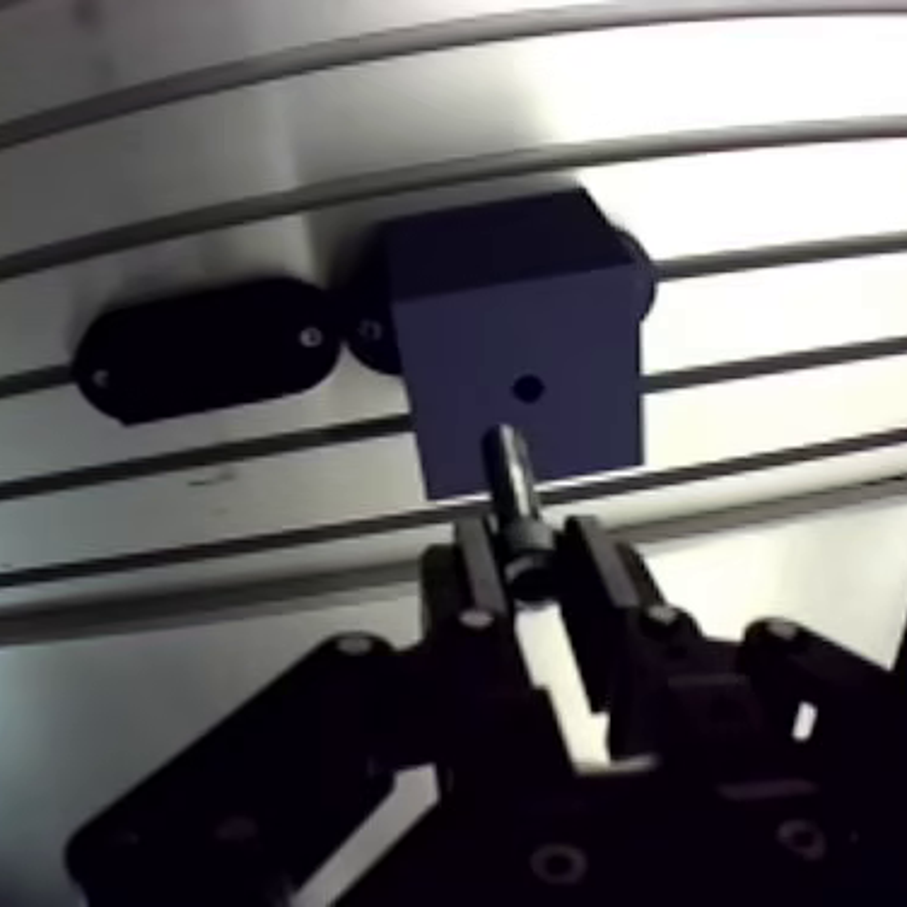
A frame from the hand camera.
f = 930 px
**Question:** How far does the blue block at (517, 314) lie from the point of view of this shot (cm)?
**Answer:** It's 26.9 cm away.

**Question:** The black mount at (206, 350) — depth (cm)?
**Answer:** Maybe 33.5 cm.

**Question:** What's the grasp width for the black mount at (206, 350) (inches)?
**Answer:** About 1.8 in, judging by the image.

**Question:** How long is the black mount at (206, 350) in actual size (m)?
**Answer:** Estimated 0.104 m.

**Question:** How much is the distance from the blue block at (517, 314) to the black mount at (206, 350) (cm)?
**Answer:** Close to 12.2 cm.

